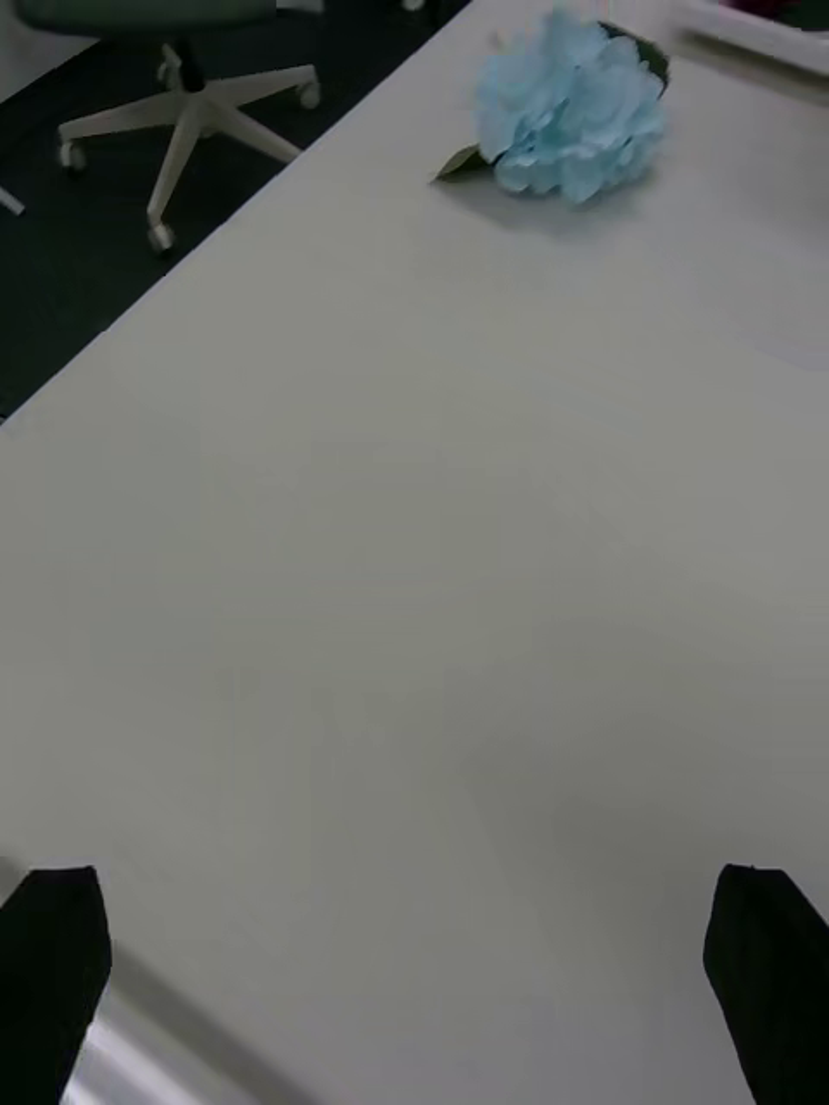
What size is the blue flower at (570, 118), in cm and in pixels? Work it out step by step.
Real size: about 14.0 cm
Edges: (516, 39), (616, 185)
Apparent size = sqrt((616 - 516)^2 + (185 - 39)^2) = 177 px
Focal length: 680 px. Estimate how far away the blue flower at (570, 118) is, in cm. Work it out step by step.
Depth = focal length * real size / apparent size = 680 * 14.0 / 177 = 53.8 cm
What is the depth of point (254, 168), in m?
1.681
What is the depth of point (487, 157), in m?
0.563
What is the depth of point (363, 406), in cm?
49.2
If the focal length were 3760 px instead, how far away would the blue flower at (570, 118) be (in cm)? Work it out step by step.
Depth = focal length * real size / apparent size = 3760 * 14.0 / 177 = 297.4 cm
